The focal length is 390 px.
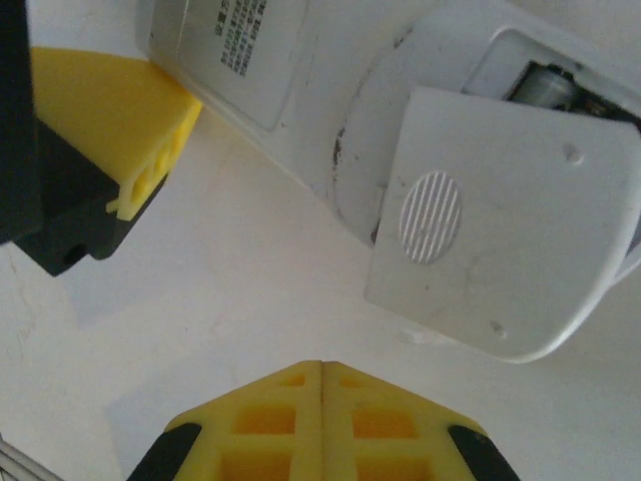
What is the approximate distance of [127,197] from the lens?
95mm

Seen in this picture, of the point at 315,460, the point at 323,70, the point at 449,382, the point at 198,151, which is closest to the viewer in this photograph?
the point at 315,460

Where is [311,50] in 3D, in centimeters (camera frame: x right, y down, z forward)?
(-0.1, -4.3, 8.9)

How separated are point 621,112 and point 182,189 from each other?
0.446ft

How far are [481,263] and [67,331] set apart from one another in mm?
273

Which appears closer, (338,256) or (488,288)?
(488,288)

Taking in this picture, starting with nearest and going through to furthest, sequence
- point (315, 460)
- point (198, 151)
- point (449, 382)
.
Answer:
point (315, 460), point (449, 382), point (198, 151)

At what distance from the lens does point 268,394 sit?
0.244 ft

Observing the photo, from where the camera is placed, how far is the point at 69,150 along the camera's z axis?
8.7 cm

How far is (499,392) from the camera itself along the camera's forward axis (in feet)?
0.339

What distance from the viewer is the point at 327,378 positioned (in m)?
0.081

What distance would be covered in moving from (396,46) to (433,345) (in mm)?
77

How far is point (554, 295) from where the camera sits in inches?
2.62

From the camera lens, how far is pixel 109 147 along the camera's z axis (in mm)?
93

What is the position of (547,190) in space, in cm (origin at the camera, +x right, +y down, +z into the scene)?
(3.7, -0.8, 6.4)

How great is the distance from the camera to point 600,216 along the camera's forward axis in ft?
0.198

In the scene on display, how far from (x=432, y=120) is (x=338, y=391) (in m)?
0.054

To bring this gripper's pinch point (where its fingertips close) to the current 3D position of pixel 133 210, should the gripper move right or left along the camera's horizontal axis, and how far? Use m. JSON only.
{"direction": "left", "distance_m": 0.051}

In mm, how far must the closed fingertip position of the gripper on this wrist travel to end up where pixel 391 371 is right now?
35

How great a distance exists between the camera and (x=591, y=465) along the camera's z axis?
9.5 cm

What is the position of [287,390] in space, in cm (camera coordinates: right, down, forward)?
(-0.6, 2.9, 7.6)

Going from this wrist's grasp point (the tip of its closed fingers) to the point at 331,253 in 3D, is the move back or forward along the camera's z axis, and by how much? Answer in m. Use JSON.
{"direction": "forward", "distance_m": 0.028}

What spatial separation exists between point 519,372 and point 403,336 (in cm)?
3.1

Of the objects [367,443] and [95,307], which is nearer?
[367,443]

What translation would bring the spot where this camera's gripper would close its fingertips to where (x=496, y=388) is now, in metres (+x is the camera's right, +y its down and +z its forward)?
(0.046, 0.006, 0.010)

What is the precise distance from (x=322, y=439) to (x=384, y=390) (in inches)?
0.79

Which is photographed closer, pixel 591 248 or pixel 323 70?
pixel 591 248
